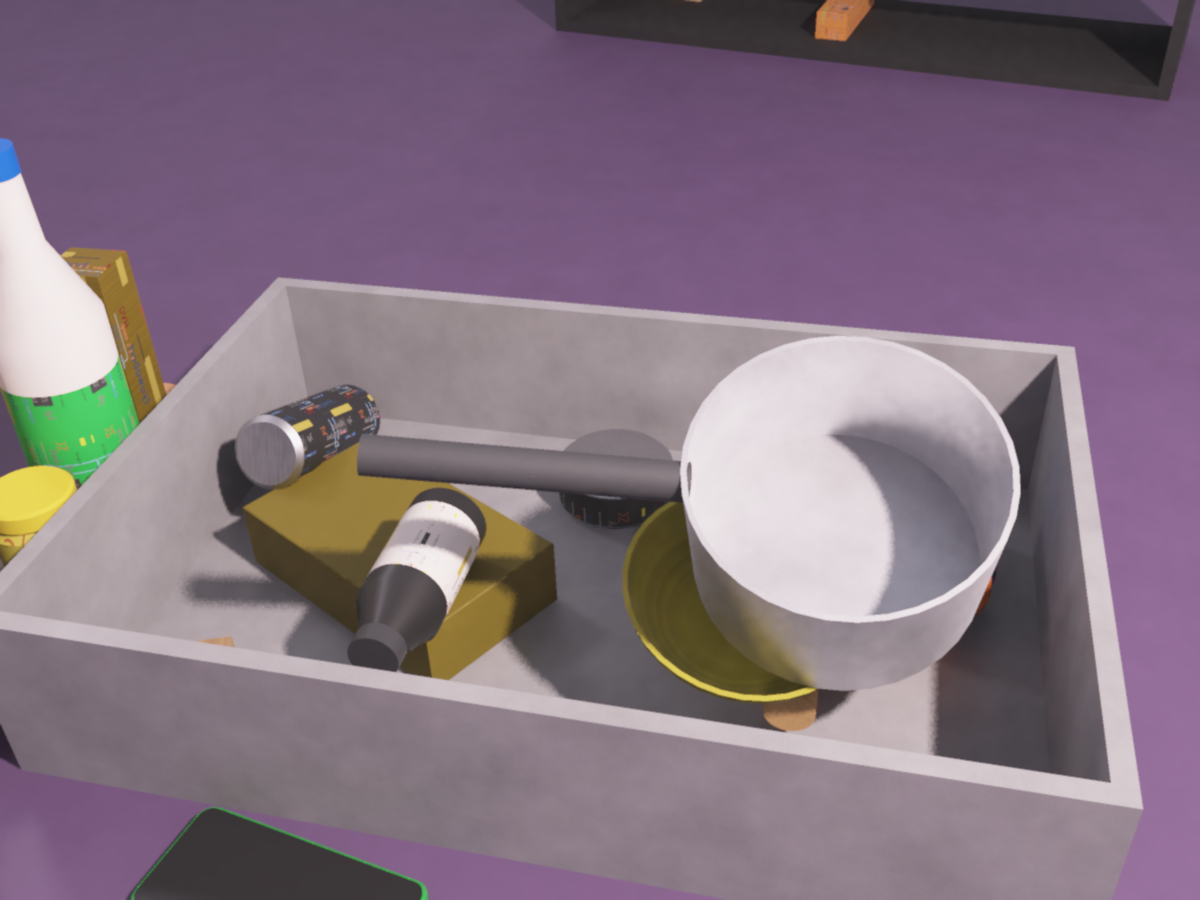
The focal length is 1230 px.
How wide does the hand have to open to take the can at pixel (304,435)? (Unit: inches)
1.8
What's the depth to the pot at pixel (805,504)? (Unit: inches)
28.5
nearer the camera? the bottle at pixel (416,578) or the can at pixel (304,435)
bottle
